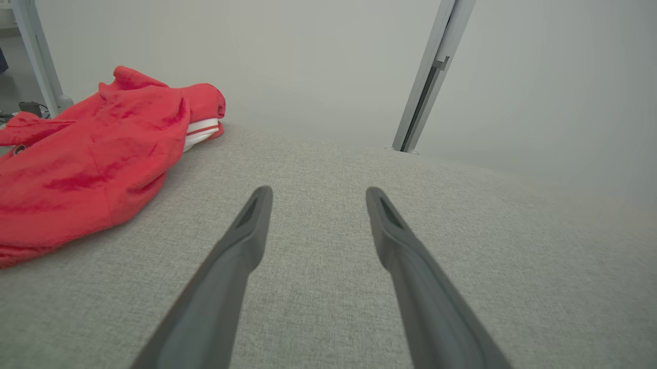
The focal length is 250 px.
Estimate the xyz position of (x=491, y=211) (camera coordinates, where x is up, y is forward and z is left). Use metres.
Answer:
(-0.042, 0.306, -0.203)

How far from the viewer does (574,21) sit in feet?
1.784

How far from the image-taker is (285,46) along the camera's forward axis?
61.0cm

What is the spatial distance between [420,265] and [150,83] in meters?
0.381

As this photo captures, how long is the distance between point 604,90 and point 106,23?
1.292 metres

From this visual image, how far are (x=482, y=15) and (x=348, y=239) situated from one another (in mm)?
637

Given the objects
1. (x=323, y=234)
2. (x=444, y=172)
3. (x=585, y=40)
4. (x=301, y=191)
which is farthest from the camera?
(x=585, y=40)

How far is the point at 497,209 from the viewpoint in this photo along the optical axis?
0.313 meters

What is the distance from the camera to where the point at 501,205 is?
1.063ft

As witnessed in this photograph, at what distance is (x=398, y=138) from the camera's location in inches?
28.56

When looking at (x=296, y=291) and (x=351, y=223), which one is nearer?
(x=296, y=291)

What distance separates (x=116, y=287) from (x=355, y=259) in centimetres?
17.6

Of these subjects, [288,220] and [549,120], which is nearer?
[288,220]

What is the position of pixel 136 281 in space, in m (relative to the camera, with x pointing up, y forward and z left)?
(-0.074, 0.173, 0.136)

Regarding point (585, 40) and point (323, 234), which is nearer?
point (323, 234)

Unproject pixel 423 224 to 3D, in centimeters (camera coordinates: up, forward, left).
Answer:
(-5.0, 26.3, -10.0)

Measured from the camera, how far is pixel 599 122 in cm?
65.9

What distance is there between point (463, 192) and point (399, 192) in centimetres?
9.8

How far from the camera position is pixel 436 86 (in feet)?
2.132

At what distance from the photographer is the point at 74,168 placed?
196 mm

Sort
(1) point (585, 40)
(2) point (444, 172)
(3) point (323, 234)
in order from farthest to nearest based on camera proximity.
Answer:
(1) point (585, 40), (2) point (444, 172), (3) point (323, 234)

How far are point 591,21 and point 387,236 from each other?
33.27 inches

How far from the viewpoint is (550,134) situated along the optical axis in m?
0.691
